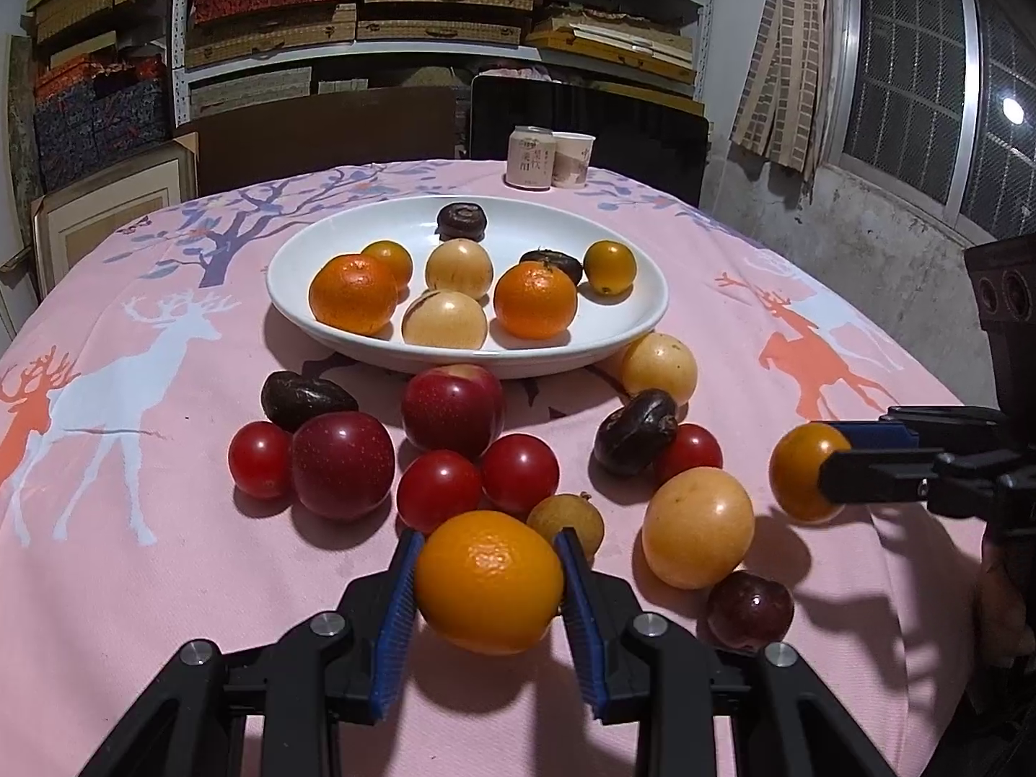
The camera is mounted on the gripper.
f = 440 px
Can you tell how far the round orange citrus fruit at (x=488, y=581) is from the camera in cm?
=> 9.3
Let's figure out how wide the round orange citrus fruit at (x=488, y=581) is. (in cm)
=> 3.5
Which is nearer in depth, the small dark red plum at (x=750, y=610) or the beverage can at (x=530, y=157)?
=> small dark red plum
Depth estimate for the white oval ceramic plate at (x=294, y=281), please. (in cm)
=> 24.8
